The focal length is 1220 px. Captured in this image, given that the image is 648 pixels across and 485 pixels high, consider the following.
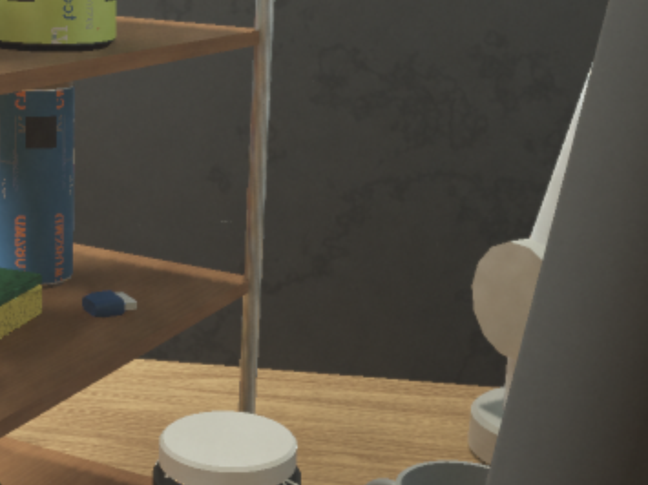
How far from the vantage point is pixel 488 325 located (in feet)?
3.20

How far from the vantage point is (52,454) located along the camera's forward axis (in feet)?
3.03

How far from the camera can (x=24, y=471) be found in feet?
2.94

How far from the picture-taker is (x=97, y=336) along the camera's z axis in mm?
701

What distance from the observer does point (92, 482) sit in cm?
88.7

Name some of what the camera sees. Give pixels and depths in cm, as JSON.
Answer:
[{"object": "plug", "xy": [108, 303], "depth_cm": 72.9}, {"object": "can", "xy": [33, 181], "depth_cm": 75.1}]

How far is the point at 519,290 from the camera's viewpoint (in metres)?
0.94
